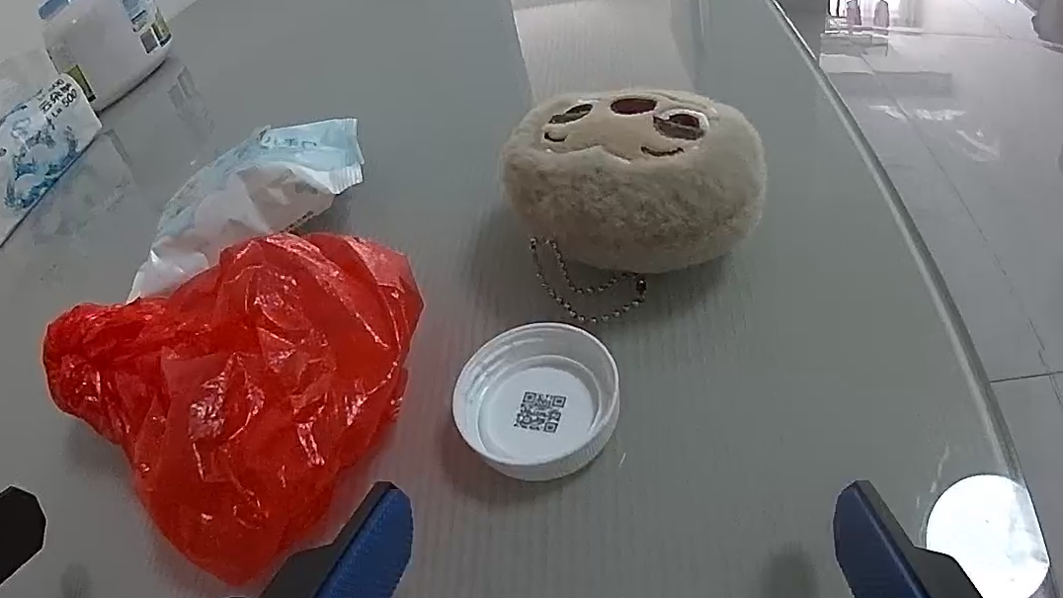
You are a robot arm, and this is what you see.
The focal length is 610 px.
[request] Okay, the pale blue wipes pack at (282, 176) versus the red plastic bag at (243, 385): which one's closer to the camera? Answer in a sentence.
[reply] Out of the pale blue wipes pack at (282, 176) and the red plastic bag at (243, 385), closest to the camera is the red plastic bag.
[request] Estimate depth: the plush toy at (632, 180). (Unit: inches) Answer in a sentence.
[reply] In camera coordinates, the plush toy at (632, 180) has a depth of 5.6 inches.
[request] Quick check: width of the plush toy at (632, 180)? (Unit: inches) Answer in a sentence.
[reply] The plush toy at (632, 180) is roughly 2.8 inches across.
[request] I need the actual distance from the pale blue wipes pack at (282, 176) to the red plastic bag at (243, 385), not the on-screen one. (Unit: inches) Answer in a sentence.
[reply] The Euclidean distance from the pale blue wipes pack at (282, 176) to the red plastic bag at (243, 385) measures 4.2 inches.
